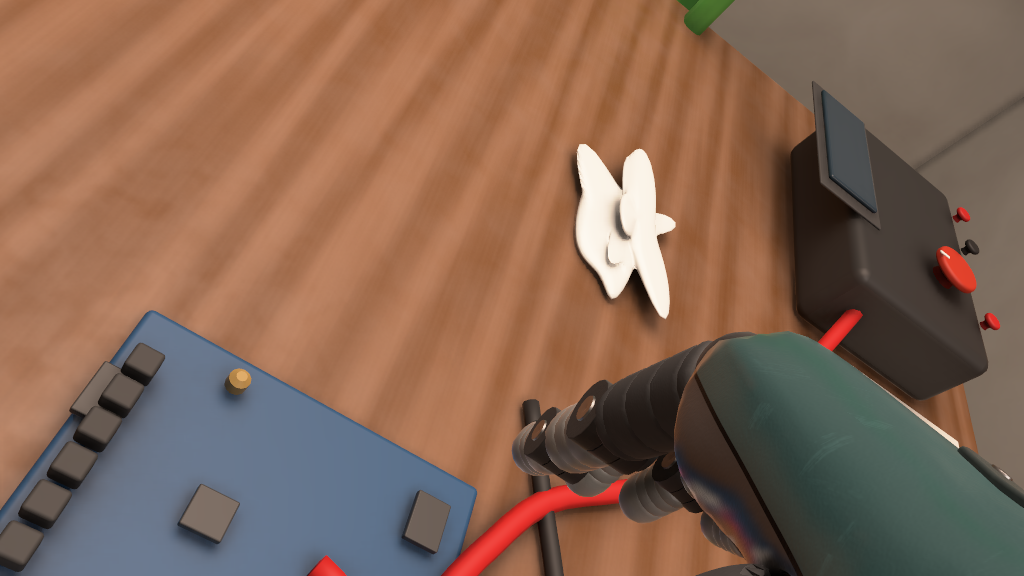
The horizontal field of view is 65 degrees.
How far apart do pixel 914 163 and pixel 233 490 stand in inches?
123.14

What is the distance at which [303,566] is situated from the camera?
41.1 centimetres

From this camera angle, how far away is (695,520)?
0.60 m

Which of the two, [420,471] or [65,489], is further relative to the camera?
[420,471]

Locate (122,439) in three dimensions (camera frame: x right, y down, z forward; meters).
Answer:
(-0.191, 0.074, 0.393)

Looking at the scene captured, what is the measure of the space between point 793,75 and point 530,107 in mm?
2405

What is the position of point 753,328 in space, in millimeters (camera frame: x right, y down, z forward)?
(235, 39, 778)

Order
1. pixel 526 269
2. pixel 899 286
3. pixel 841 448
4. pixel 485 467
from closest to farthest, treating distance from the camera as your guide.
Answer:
pixel 841 448, pixel 485 467, pixel 526 269, pixel 899 286

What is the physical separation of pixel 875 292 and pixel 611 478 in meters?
0.66

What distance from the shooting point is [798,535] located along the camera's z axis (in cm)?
9.3

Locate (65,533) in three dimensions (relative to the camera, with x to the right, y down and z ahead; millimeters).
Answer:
(-200, 110, 359)

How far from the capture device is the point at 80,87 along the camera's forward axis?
0.49 meters

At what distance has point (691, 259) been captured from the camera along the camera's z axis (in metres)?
0.78

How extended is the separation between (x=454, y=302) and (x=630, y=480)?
360 mm

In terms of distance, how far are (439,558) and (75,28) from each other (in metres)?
0.40

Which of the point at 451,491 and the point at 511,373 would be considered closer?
the point at 451,491

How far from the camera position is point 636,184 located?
0.74 m

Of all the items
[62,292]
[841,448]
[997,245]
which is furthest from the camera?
[997,245]

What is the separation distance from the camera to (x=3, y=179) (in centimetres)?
43.4

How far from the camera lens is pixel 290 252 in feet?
1.69

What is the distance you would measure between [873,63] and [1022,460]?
4.676 ft

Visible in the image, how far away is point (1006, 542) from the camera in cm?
7.9

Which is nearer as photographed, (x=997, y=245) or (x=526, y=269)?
(x=526, y=269)
